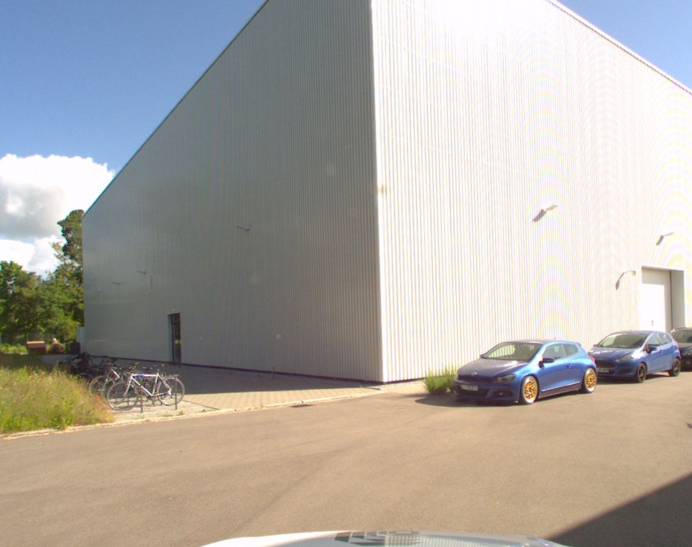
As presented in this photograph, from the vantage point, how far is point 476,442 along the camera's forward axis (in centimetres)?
708

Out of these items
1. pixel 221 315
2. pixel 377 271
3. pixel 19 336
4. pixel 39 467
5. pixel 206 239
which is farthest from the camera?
pixel 19 336

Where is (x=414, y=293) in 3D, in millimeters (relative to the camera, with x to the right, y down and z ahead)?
(2109, 628, 15652)

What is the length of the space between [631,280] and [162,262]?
85.1 feet

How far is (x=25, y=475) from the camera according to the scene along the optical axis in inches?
236

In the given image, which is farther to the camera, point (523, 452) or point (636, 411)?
point (636, 411)

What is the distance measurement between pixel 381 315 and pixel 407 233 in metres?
2.68

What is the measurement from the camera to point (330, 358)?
55.5ft

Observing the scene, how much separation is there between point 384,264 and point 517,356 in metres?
4.54

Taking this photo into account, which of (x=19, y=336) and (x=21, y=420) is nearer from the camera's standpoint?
(x=21, y=420)

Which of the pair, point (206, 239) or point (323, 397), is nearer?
point (323, 397)

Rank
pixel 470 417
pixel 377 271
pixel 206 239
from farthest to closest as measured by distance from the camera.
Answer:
pixel 206 239, pixel 377 271, pixel 470 417

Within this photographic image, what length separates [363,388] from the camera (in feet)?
47.4

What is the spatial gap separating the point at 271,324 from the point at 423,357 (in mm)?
7199

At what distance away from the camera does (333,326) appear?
1677 cm

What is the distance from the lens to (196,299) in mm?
27282

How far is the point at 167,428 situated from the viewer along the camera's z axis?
30.5 ft

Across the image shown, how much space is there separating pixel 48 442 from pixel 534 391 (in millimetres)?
9274

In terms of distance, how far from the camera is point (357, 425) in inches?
337

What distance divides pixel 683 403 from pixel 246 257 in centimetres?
1684

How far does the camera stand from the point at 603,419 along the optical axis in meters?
8.81

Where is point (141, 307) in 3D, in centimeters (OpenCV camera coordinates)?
(-1405, 242, 3626)

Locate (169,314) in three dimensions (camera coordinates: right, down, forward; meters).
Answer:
(-10.39, 2.47, 31.00)
